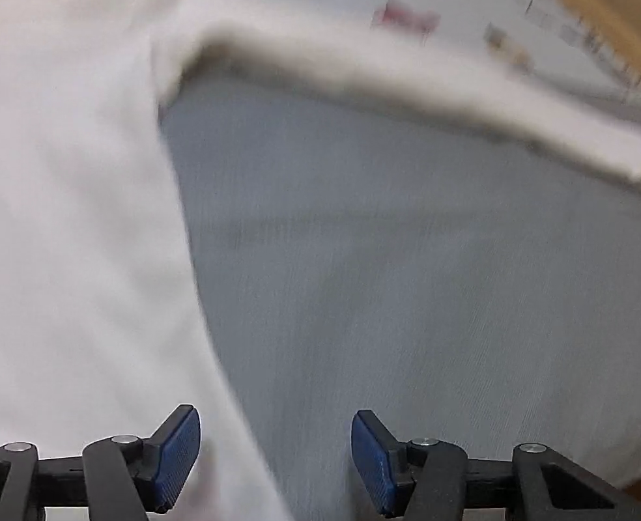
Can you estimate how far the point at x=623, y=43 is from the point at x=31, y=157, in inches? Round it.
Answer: 32 inches
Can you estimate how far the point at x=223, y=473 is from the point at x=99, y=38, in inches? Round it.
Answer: 13 inches
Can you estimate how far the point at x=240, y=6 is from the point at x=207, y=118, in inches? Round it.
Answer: 7 inches
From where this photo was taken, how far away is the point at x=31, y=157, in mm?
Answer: 238 millimeters
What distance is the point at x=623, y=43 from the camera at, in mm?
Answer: 615 millimeters
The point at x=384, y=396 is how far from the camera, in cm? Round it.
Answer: 21 centimeters
